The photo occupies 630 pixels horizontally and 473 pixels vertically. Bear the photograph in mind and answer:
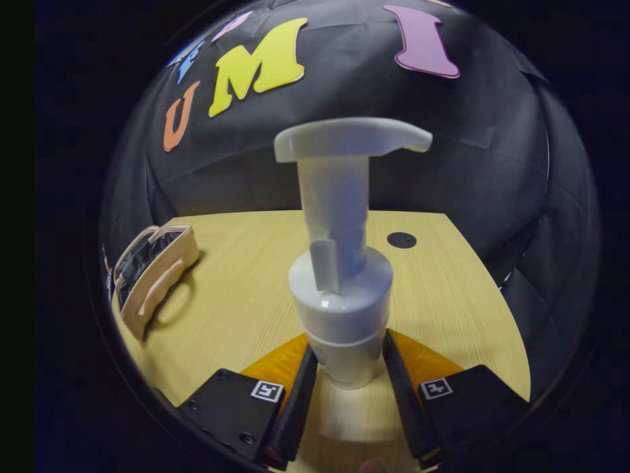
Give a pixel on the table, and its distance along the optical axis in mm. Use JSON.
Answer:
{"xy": [455, 296], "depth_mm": 242}

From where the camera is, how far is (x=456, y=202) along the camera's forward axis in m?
0.526

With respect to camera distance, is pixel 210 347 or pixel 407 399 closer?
pixel 407 399

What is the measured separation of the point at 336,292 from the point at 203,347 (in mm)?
254

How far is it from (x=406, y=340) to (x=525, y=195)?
2.436ft

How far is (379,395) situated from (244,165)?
700 millimetres

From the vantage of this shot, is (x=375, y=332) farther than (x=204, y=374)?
No

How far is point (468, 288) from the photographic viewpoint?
0.247 meters

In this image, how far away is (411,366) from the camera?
0.083m

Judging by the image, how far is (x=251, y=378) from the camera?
0.253 feet

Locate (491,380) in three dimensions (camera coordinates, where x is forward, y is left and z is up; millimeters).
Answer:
(47, -74, -70)

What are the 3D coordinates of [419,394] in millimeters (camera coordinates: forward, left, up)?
(60, -42, -76)

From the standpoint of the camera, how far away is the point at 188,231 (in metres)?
0.385

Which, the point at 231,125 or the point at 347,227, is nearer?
the point at 347,227

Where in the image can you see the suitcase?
(152,275)

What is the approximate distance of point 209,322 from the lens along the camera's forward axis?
0.263m

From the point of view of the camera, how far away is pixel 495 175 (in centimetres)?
44.2

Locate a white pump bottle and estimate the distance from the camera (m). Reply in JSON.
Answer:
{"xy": [339, 288], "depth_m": 0.081}

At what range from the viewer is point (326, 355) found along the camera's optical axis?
103mm

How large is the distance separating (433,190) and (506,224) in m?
0.321
